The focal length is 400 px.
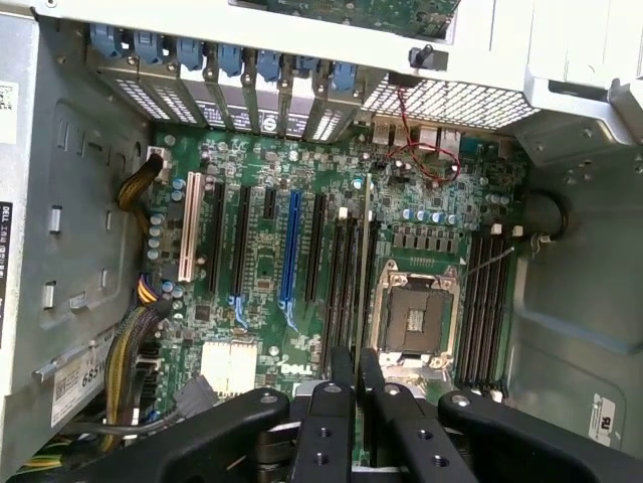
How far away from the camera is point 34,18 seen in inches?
6.66

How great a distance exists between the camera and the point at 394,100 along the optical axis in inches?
10.70

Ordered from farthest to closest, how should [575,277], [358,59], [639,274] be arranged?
[575,277] → [639,274] → [358,59]

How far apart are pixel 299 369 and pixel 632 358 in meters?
0.238

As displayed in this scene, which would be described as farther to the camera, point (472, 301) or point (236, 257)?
point (472, 301)

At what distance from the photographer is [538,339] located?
0.336m

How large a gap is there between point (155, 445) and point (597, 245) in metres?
0.310

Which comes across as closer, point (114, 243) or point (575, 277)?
point (114, 243)

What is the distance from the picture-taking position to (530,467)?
85mm

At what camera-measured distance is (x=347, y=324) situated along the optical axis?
34.5 centimetres

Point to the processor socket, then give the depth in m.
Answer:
(413, 318), 0.353 m

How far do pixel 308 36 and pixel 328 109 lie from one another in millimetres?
64

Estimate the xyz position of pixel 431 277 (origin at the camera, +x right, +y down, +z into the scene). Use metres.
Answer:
(0.099, 0.028, 0.353)

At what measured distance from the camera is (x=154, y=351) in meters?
0.318

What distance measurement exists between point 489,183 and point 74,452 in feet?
1.271

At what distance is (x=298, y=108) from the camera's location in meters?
0.250

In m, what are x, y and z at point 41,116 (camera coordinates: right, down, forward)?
(-0.127, -0.059, 0.178)

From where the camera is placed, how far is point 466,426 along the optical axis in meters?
0.096

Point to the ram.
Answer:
(364, 262)
